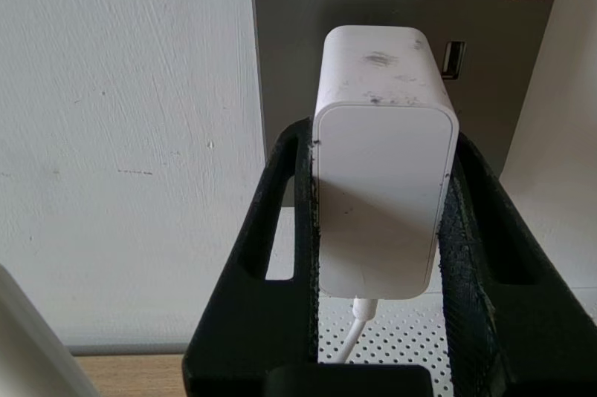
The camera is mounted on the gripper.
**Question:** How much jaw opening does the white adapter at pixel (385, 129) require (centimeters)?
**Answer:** 2.7 cm.

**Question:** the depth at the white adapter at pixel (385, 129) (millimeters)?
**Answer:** 91 mm.

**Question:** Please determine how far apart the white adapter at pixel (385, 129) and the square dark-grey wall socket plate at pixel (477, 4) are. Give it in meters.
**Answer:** 0.067 m.

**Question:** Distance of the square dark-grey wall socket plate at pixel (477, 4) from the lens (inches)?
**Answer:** 5.4 in.

